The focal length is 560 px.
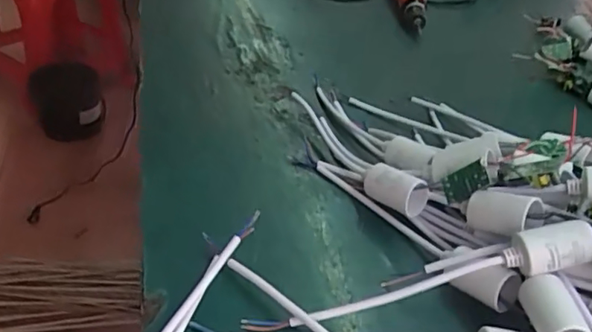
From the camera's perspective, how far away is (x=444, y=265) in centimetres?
34.7

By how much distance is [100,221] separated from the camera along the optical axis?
5.146 ft

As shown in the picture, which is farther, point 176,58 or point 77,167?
point 77,167

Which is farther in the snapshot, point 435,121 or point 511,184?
point 435,121

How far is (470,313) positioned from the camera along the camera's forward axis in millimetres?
346

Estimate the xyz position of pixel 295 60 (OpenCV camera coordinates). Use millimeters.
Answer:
(-1, -119, 632)

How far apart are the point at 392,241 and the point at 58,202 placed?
139.2 centimetres

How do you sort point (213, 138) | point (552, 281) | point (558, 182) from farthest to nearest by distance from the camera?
point (213, 138)
point (558, 182)
point (552, 281)

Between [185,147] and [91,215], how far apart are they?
1179 mm

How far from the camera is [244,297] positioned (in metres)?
0.34

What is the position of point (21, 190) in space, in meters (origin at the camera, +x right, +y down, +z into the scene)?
(-0.873, 0.080, 1.814)

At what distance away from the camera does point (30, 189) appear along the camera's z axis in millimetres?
1810

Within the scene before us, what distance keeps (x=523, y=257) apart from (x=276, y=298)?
0.494 feet

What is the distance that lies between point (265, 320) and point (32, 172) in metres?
1.71

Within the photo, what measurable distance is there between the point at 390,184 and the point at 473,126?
15.9cm

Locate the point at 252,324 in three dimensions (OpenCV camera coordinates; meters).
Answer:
(-0.026, 0.093, 0.329)

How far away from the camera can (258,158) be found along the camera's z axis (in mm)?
478

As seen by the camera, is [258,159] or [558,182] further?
[258,159]

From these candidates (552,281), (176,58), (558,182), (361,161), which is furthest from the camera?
(176,58)

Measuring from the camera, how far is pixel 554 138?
445mm

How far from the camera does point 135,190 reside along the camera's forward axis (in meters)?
1.56

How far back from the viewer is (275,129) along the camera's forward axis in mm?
524

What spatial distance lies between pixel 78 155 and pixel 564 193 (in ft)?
5.57
